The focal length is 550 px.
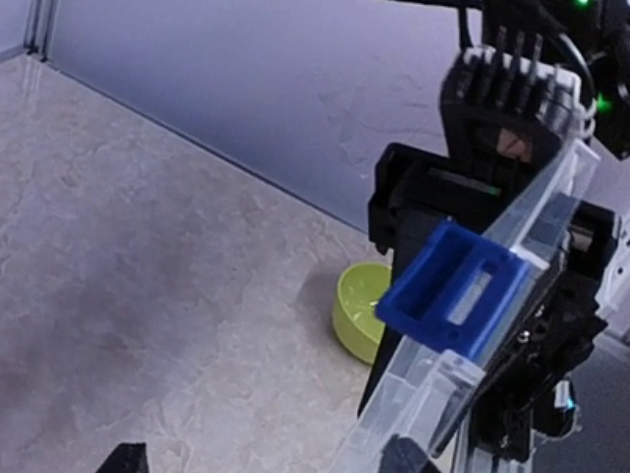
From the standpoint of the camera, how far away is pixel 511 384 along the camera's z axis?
0.540 m

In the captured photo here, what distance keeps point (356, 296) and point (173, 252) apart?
0.188m

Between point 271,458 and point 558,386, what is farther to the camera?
point 558,386

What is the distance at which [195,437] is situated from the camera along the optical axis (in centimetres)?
39.6

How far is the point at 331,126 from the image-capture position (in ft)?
2.332

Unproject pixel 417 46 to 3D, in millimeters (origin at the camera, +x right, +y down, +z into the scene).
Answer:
(125, -224, 626)

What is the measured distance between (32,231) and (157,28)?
0.369 m

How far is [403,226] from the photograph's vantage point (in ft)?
0.653

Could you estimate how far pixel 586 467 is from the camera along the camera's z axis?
52.4cm

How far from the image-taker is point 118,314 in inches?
17.75

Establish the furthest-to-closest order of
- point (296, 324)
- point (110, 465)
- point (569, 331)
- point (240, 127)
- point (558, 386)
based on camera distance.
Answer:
1. point (240, 127)
2. point (558, 386)
3. point (296, 324)
4. point (569, 331)
5. point (110, 465)

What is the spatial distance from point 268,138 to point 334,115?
102mm

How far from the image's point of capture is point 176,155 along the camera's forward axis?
653 millimetres

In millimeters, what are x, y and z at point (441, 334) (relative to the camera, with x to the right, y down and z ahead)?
(21, 17, 92)

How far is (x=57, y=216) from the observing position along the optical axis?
49.9cm

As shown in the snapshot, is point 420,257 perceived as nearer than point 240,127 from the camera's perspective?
Yes

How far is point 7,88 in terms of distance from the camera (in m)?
0.612

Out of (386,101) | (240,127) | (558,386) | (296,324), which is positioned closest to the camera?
(296,324)

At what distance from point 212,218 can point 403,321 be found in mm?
515

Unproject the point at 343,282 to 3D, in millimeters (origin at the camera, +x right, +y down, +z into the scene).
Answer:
(28, 45, 535)

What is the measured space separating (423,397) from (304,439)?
1.226 ft

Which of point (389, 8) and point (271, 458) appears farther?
point (389, 8)
